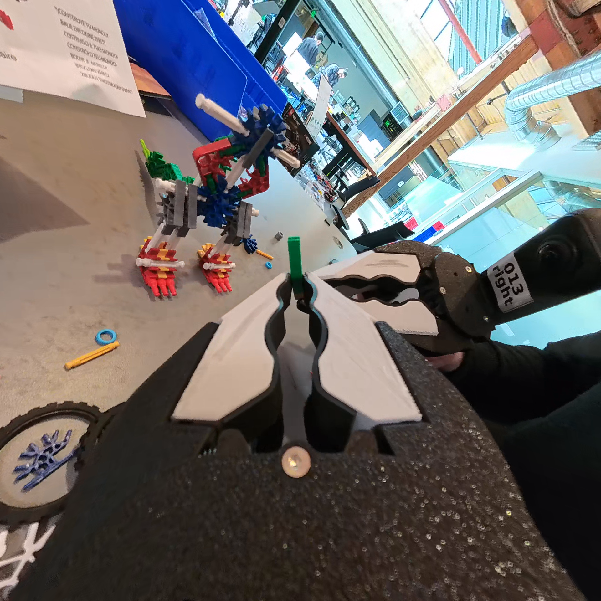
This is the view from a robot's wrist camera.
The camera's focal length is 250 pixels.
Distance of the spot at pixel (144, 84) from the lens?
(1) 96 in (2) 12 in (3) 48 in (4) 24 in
2
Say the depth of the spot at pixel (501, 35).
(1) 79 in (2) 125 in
2
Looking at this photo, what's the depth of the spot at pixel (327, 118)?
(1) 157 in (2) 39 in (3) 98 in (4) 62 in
3
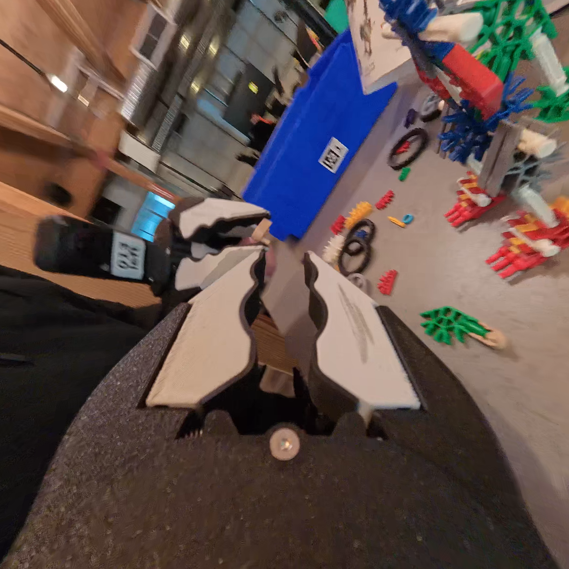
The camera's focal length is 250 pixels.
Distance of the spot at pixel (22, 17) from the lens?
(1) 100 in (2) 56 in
1
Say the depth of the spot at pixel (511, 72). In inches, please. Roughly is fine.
4 in
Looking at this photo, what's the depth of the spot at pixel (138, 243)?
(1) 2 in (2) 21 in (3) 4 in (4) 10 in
4
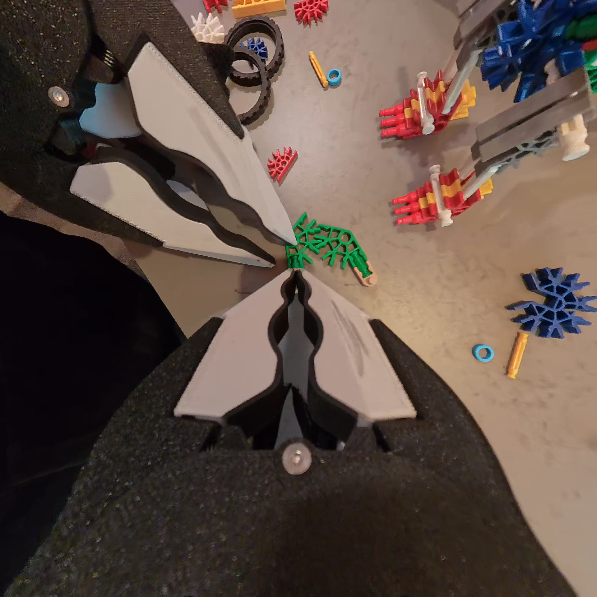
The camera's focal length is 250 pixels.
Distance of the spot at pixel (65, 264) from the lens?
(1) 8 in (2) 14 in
1
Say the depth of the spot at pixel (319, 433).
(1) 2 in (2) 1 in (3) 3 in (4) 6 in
4
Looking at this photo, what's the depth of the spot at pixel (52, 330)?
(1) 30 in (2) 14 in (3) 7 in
3
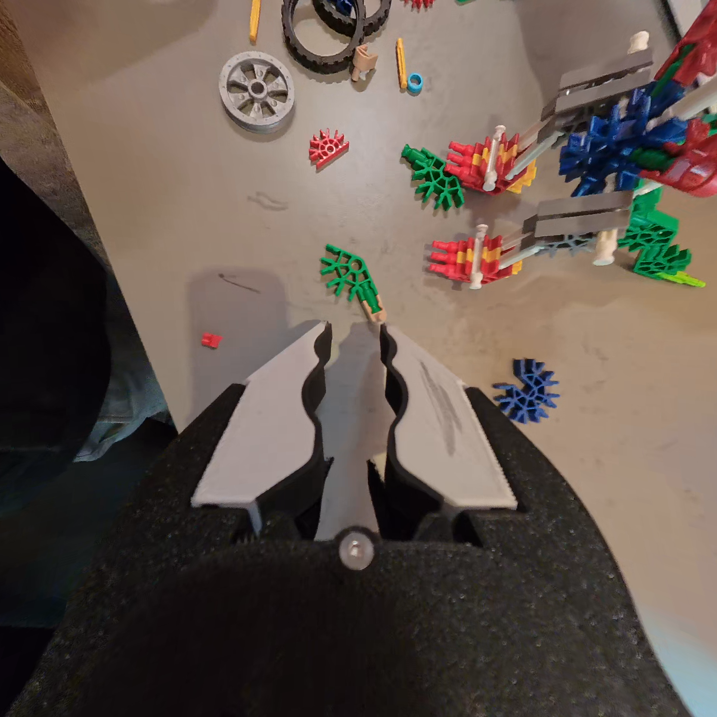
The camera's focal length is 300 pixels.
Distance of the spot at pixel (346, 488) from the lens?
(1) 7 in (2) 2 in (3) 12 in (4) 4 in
1
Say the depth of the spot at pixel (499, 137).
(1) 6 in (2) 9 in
1
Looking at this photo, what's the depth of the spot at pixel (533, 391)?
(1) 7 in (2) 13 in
1
